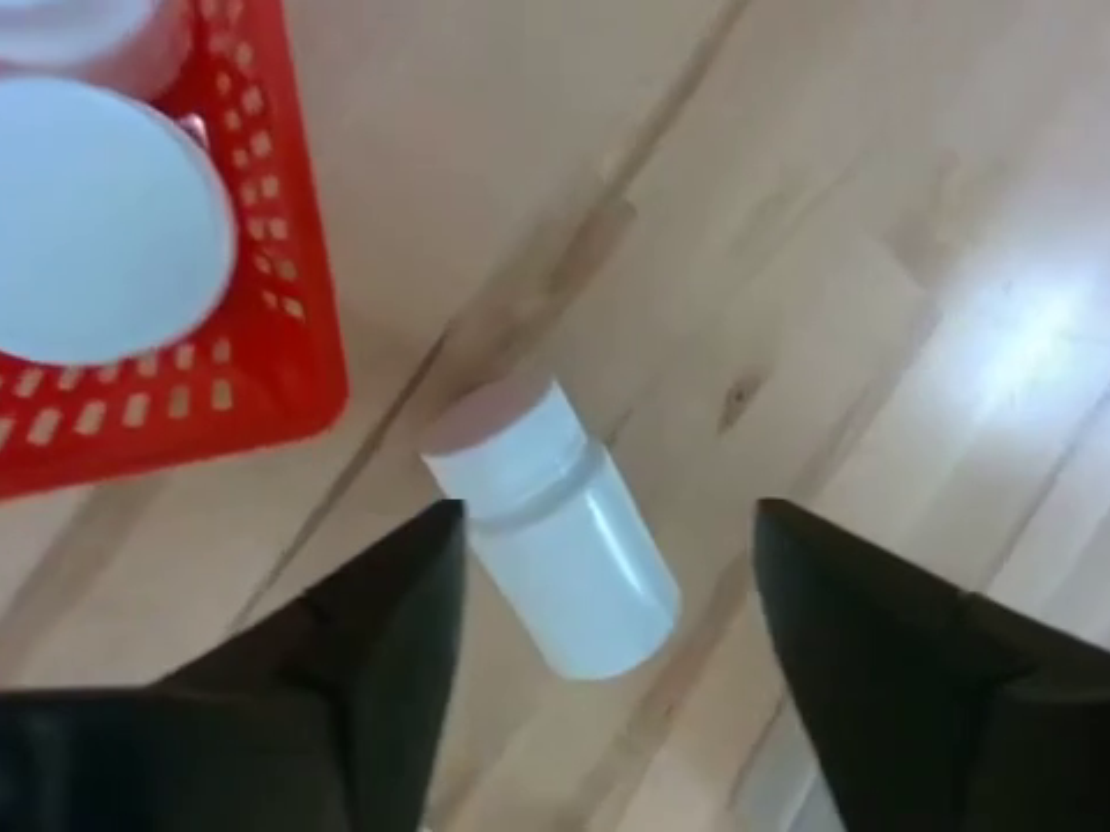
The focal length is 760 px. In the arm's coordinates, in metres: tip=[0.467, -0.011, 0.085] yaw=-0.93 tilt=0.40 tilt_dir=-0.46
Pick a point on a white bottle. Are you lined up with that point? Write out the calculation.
White bottle: pixel (565, 546)
Spot straight below the gripper: (512, 452)
Gap right in the image: about 0.012 m
Gap up in the image: about -0.023 m
Image right, in the arm's axes = (cos(yaw), sin(yaw)) = (cos(-0.93), sin(-0.93)) = (0.598, -0.802)
Image up, in the arm's axes = (-sin(yaw), cos(yaw)) = (0.802, 0.598)
Move = gap right * image right + gap up * image up = 0.012 * (0.598, -0.802) + (-0.023) * (0.802, 0.598) = (-0.011, -0.023) m
Target = tip + move = (0.467, -0.011) + (-0.011, -0.023) = (0.456, -0.034) m
Distance to move = sqrt((-0.011)^2 + (-0.023)^2) = 0.025 m
Lined up (within 0.02 m)? 0.025 >= 0.02, so no
